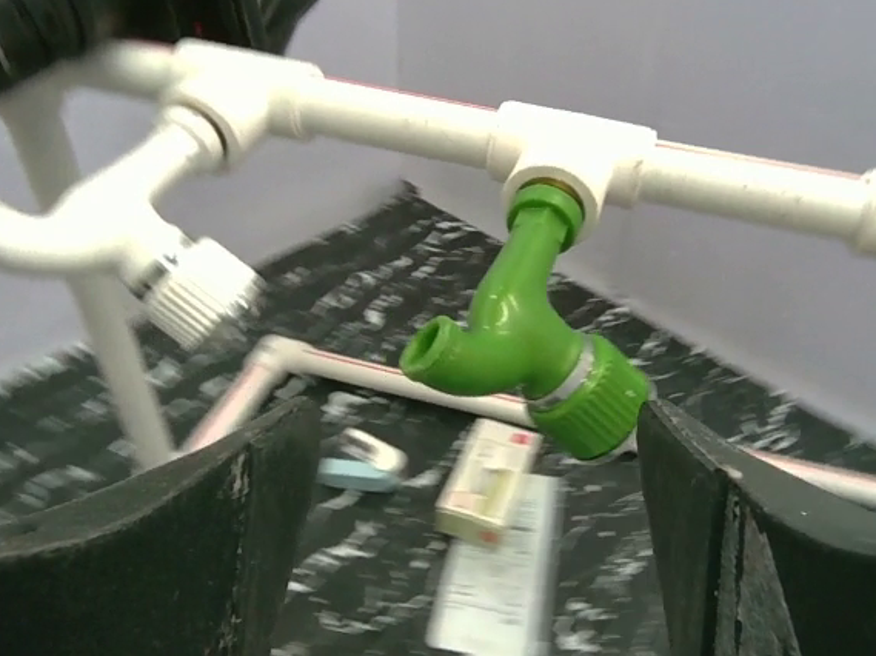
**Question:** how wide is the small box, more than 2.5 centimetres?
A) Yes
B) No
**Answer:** A

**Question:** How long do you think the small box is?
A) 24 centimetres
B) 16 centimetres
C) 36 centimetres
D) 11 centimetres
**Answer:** D

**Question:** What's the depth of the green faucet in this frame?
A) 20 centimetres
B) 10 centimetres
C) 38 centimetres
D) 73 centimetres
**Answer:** A

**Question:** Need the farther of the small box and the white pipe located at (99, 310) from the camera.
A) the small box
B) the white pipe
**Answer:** A

